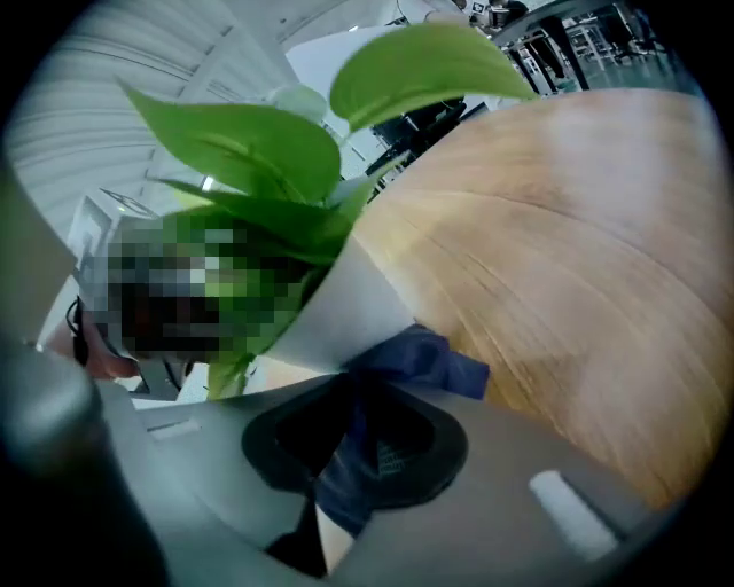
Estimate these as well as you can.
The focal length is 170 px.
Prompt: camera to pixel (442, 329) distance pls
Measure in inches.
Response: 5.3 in.

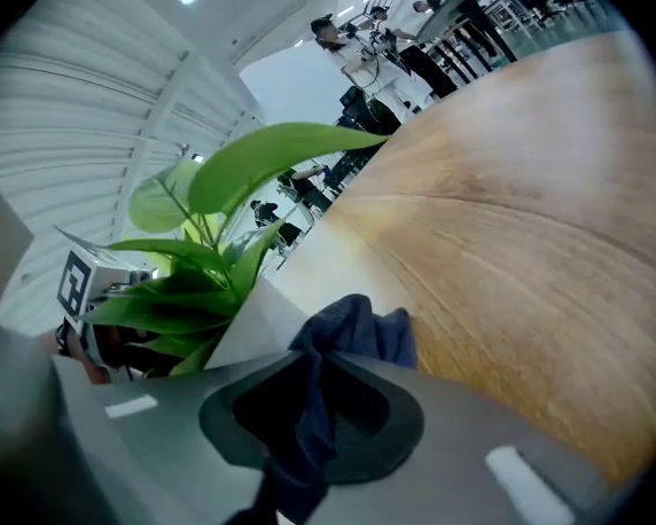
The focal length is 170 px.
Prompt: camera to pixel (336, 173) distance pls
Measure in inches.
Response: 62.7 in.

